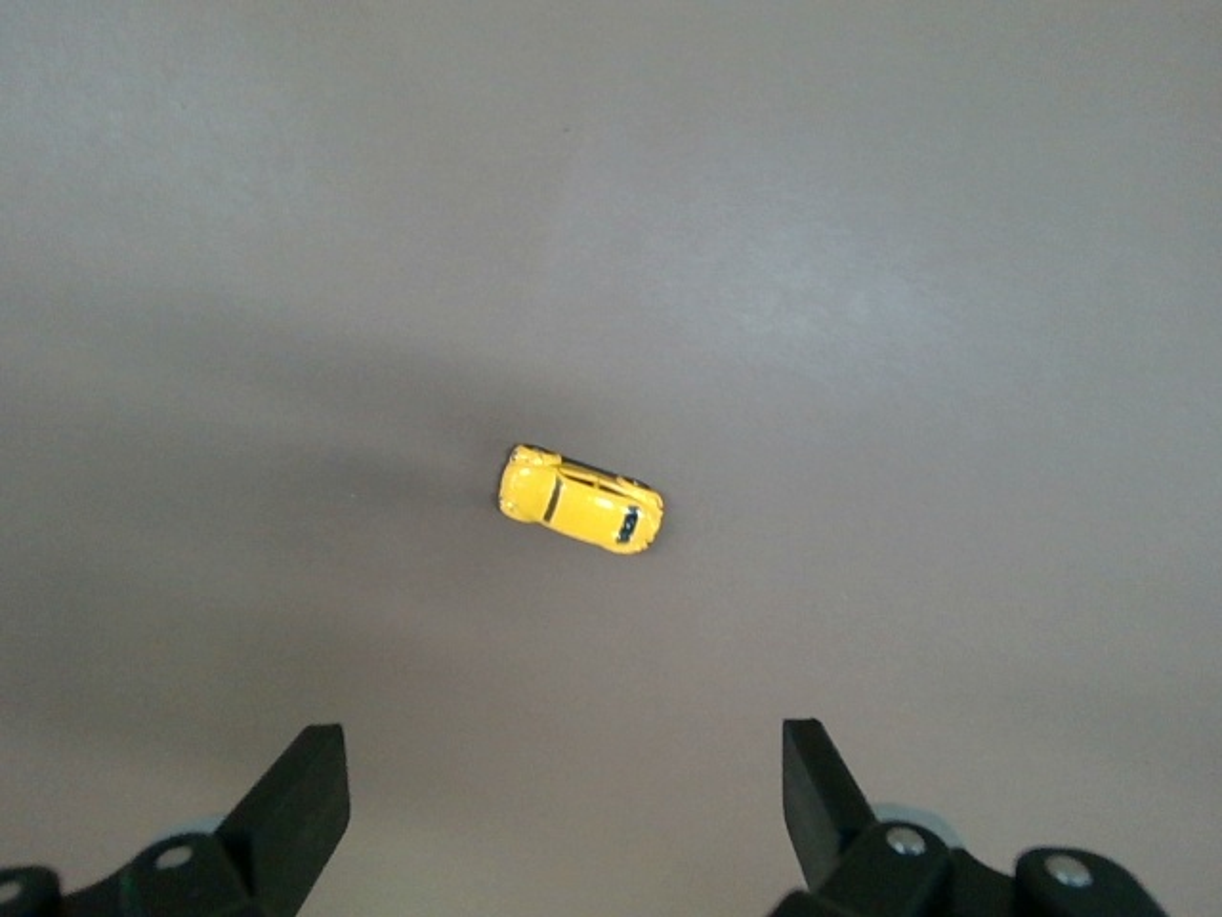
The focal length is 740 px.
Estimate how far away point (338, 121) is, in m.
0.461
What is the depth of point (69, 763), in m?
0.547
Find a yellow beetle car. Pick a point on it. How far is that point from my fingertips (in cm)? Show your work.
Where the fingertips would meet: at (567, 730), depth ≈ 16.4 cm
Yellow beetle car: at (600, 507), depth ≈ 45.9 cm
Ahead = object depth - fingertip depth = 45.9 - 16.4 = 29.5 cm
Right of the fingertips ≈ 0.1 cm
Down from the fingertips ≈ -3.1 cm
Distance = √(ahead² + right² + down²) = √(29.5² + 0.1² + (-3.1)²) = 29.7 cm
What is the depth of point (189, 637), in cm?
52.9
